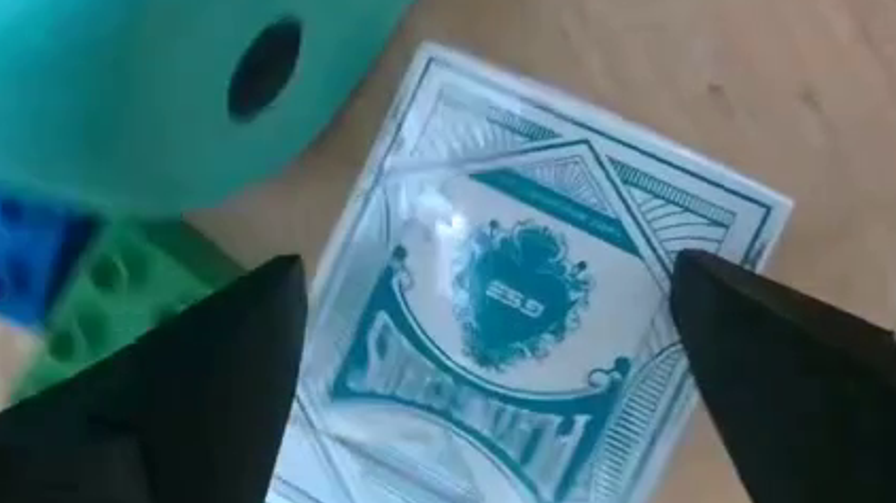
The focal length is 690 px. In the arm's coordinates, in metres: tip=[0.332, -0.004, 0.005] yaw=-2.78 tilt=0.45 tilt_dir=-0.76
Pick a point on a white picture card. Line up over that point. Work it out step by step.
White picture card: at (525, 296)
Going straight down, the gripper lands at: (497, 266)
Gap right in the image ≈ 0.005 m
Gap up in the image ≈ -0.005 m
Image right, in the arm's axes = (cos(yaw), sin(yaw)) = (cos(-2.78), sin(-2.78)) = (-0.935, -0.354)
Image up, in the arm's axes = (-sin(yaw), cos(yaw)) = (0.354, -0.935)
Move = gap right × image right + gap up × image up = 0.005 × (-0.935, -0.354) + (-0.005) × (0.354, -0.935) = (-0.006, 0.003) m
Target = tip + move = (0.332, -0.004) + (-0.006, 0.003) = (0.326, -0.001) m
Distance to move = √((-0.006)² + 0.003²) = 0.007 m
Lined up to begin with (within 0.02 m)? 0.007 < 0.02, so yes
